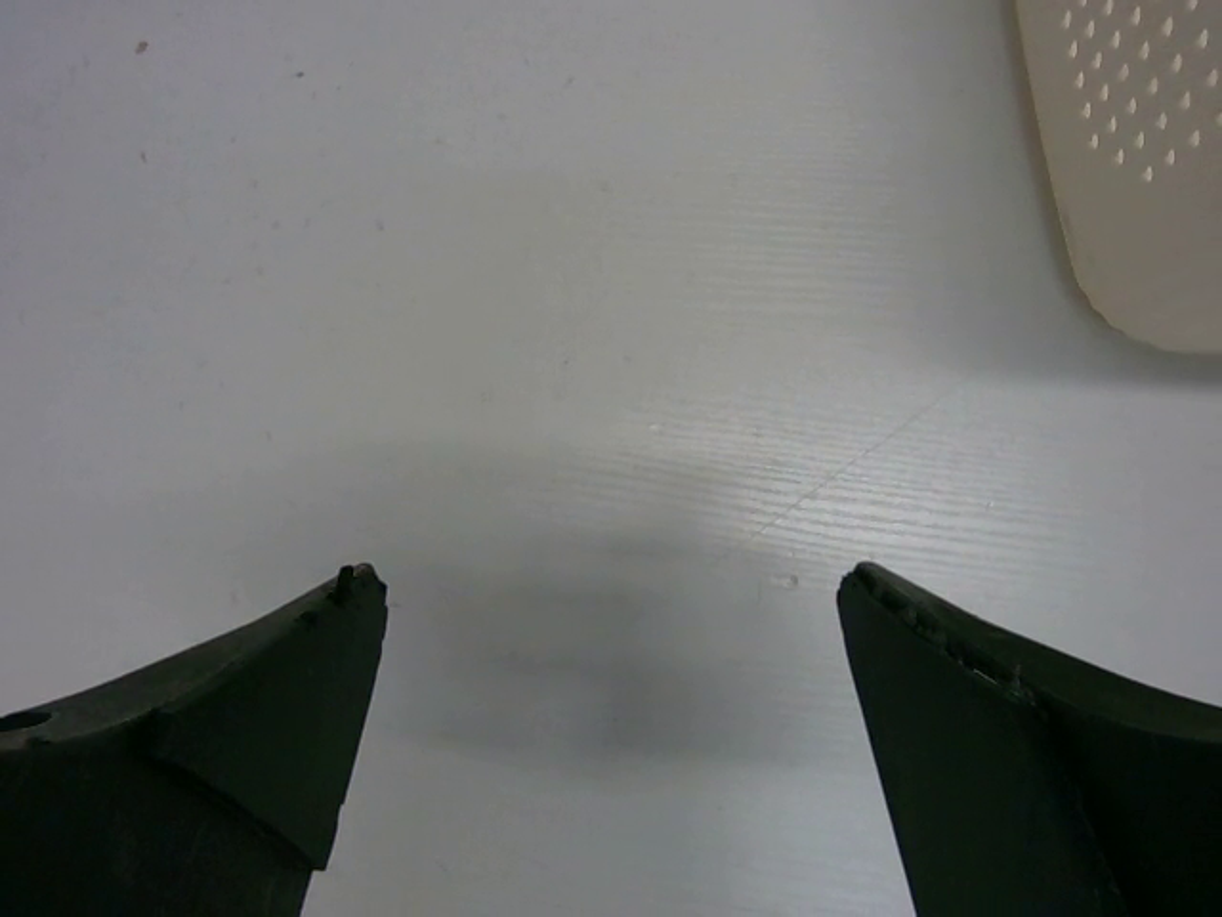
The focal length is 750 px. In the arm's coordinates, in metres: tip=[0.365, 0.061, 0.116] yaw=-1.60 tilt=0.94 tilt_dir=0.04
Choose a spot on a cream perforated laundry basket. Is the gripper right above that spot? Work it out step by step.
Cream perforated laundry basket: pixel (1127, 71)
Spot straight below the gripper: (641, 560)
Error right in the picture ≈ 0.150 m
Error up in the picture ≈ 0.142 m
Picture right, in the arm's axes = (cos(yaw), sin(yaw)) = (cos(-1.60), sin(-1.60)) = (-0.029, -1.000)
Picture up, in the arm's axes = (-sin(yaw), cos(yaw)) = (1.000, -0.029)
Move = error right * picture right + error up * picture up = 0.150 * (-0.029, -1.000) + 0.142 * (1.000, -0.029) = (0.138, -0.154) m
Goal = tip + move = (0.365, 0.061) + (0.138, -0.154) = (0.503, -0.093) m
Distance to move = sqrt(0.138^2 + (-0.154)^2) = 0.207 m
Lined up (within 0.02 m)? 0.207 >= 0.02, so no
